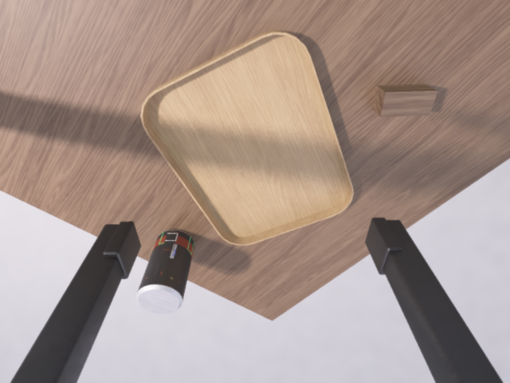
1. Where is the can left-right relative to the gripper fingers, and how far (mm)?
Just about 124 mm to the left.
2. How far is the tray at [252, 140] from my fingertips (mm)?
310 mm.
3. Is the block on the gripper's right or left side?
Right!
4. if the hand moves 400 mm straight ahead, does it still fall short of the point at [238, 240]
no
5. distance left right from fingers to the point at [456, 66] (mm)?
Something like 254 mm to the right.
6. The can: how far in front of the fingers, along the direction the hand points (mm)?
Looks like 199 mm.
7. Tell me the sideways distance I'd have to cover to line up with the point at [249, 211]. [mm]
It's 5 mm to the left.
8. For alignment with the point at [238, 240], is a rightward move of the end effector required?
no
